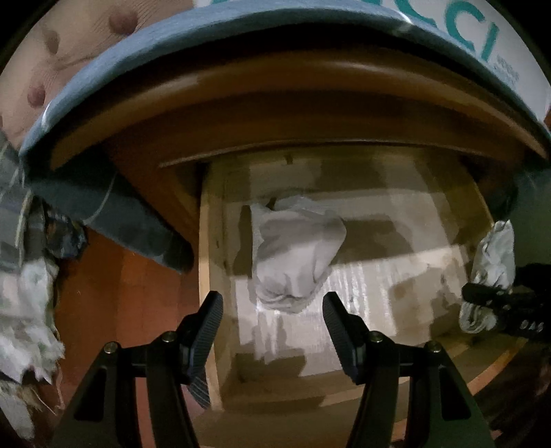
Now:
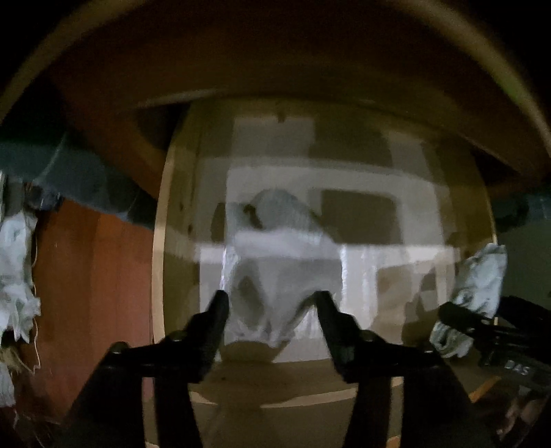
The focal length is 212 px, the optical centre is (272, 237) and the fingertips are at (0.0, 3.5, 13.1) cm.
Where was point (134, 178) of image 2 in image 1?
[172, 223]
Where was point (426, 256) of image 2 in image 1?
[435, 258]
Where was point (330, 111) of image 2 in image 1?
[329, 149]
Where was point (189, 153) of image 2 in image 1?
[218, 199]
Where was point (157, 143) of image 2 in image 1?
[191, 192]
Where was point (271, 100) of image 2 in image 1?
[280, 150]
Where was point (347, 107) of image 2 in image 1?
[344, 146]
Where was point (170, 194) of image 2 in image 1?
[209, 233]
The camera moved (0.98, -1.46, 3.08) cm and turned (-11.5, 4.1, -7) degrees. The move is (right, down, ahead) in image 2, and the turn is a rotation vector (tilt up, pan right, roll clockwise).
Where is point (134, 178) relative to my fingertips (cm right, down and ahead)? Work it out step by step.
In image 1: (172, 223)
Lens distortion: too large to triangulate
Depth ≈ 15.1 cm
Right of the camera ≈ -12.0 cm
Down from the camera ≈ -5.1 cm
Offset = (right, down, depth) − fingertips = (-12.0, -5.1, 15.1) − (0.0, 3.5, 13.1) = (-12.0, -8.6, 2.0) cm
If I closed now, would that point be between the fingertips? no
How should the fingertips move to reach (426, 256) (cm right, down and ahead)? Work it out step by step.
In image 1: (435, 258)
Lens distortion: too large to triangulate
Depth ≈ 20.3 cm
Right of the camera ≈ 18.3 cm
Down from the camera ≈ 2.2 cm
Offset = (right, down, depth) − fingertips = (18.3, 2.2, 20.3) − (0.0, 3.5, 13.1) = (18.3, -1.3, 7.2) cm
If I closed now, would that point be between the fingertips? no
